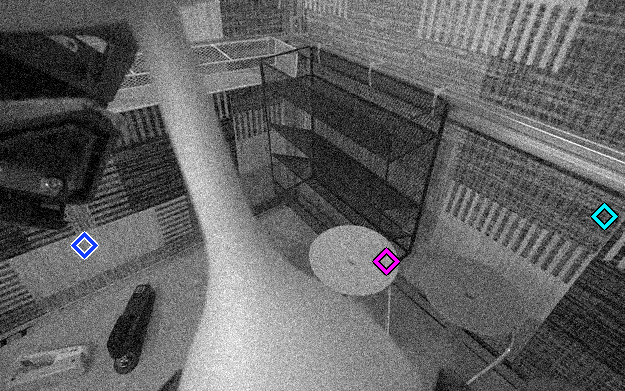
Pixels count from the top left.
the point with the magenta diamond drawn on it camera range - 267 mm.
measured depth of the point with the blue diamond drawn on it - 646 mm.
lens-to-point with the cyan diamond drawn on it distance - 397 mm.
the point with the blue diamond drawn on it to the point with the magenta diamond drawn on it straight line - 649 mm.
